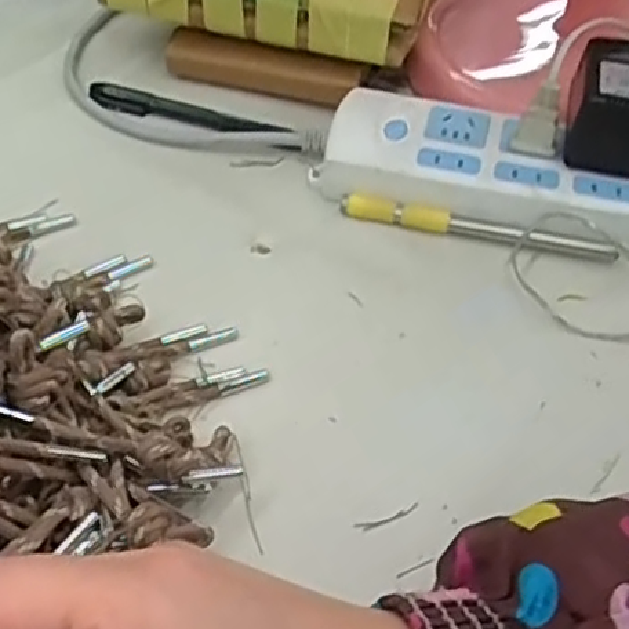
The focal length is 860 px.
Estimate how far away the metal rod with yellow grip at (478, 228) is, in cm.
46.4
